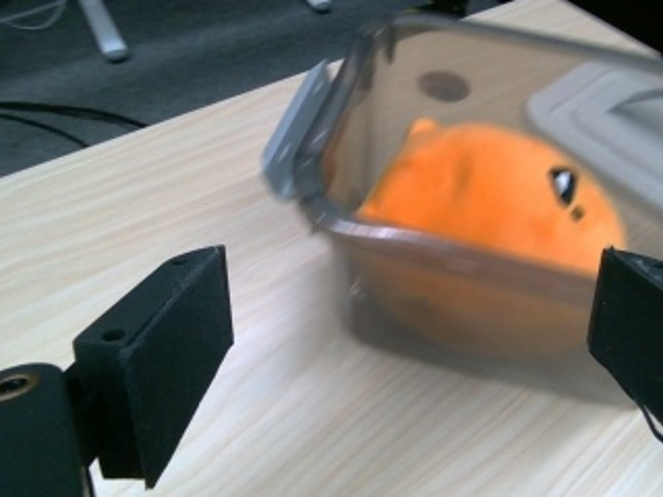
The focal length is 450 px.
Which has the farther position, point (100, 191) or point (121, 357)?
point (100, 191)

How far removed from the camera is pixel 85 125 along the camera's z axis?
1.327 m

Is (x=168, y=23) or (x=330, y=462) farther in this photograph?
(x=168, y=23)

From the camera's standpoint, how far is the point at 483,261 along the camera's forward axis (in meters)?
0.172

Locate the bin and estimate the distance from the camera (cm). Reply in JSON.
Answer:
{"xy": [419, 253], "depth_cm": 17.6}

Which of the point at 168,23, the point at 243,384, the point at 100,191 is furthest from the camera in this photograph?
the point at 168,23

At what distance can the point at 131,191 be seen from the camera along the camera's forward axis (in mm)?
341

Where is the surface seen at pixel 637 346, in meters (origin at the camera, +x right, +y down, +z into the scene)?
(0.058, 0.019, 0.080)

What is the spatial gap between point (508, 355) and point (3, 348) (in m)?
0.291

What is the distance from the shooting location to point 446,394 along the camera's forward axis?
0.252 metres

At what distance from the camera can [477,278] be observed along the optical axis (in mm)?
174

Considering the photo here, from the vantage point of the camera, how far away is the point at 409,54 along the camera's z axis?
0.861 feet

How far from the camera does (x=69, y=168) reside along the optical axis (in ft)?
1.161

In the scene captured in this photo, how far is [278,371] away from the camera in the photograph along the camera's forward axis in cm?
26.1

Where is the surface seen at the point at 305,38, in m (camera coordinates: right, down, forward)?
(-0.089, -0.752, 1.618)

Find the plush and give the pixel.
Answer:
(496,203)

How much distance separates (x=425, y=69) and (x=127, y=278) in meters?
0.228

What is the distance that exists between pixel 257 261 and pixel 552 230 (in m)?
0.184
